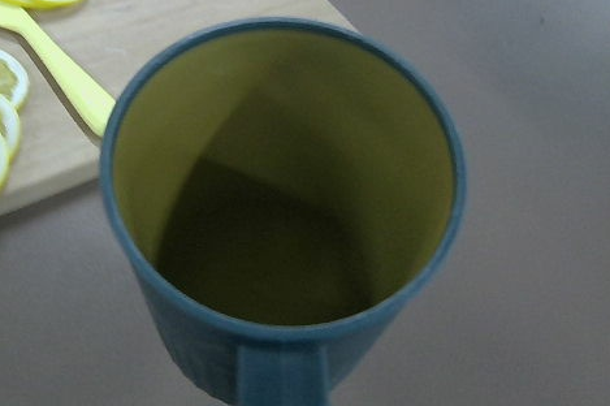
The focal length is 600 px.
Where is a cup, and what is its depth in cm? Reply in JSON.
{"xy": [312, 263], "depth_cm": 18.6}
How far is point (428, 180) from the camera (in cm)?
13.6
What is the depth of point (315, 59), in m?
0.147
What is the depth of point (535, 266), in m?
0.354
